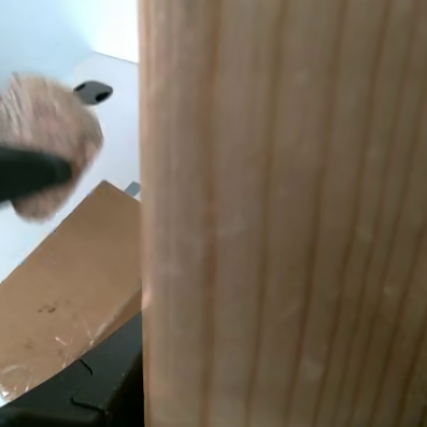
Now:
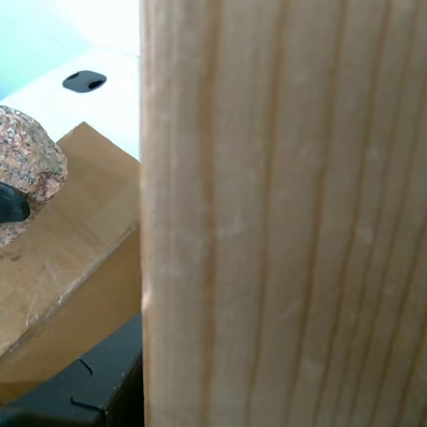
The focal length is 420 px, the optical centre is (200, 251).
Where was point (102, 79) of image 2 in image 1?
[109, 90]
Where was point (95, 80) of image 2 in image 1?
[101, 91]
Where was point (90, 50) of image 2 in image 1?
[94, 57]
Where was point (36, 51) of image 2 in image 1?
[39, 54]
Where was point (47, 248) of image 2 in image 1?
[78, 299]
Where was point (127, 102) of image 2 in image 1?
[134, 117]
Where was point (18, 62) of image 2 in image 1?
[22, 65]
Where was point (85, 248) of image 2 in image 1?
[111, 296]
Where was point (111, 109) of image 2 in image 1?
[118, 124]
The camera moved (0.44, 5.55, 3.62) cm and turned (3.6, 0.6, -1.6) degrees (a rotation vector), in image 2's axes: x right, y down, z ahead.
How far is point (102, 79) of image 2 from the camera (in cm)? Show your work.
Same point in image 1: (109, 90)
Lens distortion: small
With the camera's turn undone = (109, 90) rotated by (-3.6, -0.6, 1.6) degrees = (111, 117)
Disparity in y = 117 - 79 = 38 px
Pixels from centre = 117 - 251 = -134 px
Depth = (focal length · move down - pixels from centre · move ahead) / disparity = (420 · 5.55 - (-134) · 3.62) / 38 = (2331 - (-485.08)) / 38 = 2816.08 / 38 = 74.1 cm
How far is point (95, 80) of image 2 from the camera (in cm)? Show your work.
Same point in image 1: (101, 91)
Lens distortion: small
With the camera's turn undone = (101, 91) rotated by (-3.6, -0.6, 1.6) degrees = (103, 118)
Disparity in y = 118 - 80 = 38 px
Pixels from centre = 118 - 251 = -133 px
Depth = (focal length · move down - pixels from centre · move ahead) / disparity = (420 · 5.55 - (-133) · 3.62) / 38 = (2331 - (-481.46)) / 38 = 2812.46 / 38 = 74.0 cm
